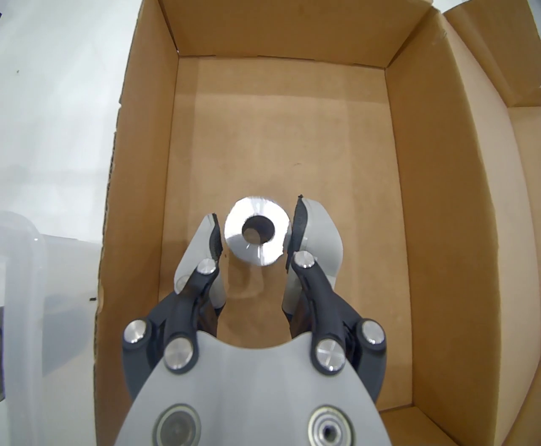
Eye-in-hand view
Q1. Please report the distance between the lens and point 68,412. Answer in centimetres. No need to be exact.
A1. 13cm

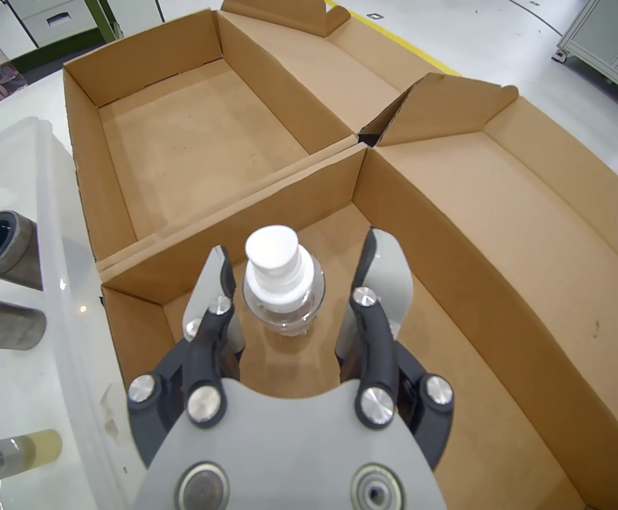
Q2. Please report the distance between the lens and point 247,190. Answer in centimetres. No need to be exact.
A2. 16cm

